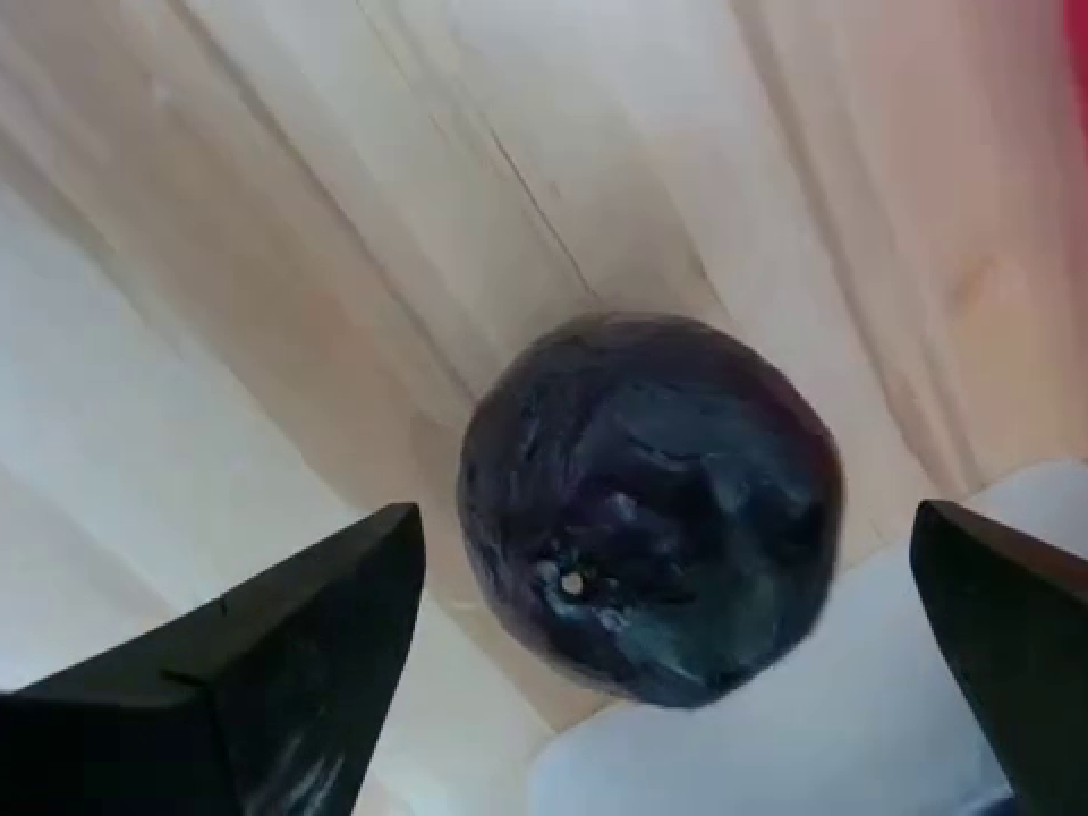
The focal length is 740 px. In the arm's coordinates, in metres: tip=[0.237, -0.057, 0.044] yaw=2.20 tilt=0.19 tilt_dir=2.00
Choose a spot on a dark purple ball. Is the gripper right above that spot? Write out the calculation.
Dark purple ball: pixel (647, 533)
Going straight down, the gripper lands at: (669, 538)
Gap right in the picture ≈ -0.004 m
Gap up in the picture ≈ 0.003 m
Picture right, in the arm's axes = (cos(yaw), sin(yaw)) = (cos(2.20), sin(2.20)) = (-0.589, 0.808)
Picture up, in the arm's axes = (-sin(yaw), cos(yaw)) = (-0.808, -0.589)
Move = gap right * picture right + gap up * picture up = -0.004 * (-0.589, 0.808) + 0.003 * (-0.808, -0.589) = (0.000, -0.005) m
Target = tip + move = (0.237, -0.057) + (0.000, -0.005) = (0.237, -0.062) m
Length of the move = sqrt(0.000^2 + (-0.005)^2) = 0.005 m
Lined up (within 0.02 m)? 0.005 < 0.02, so yes
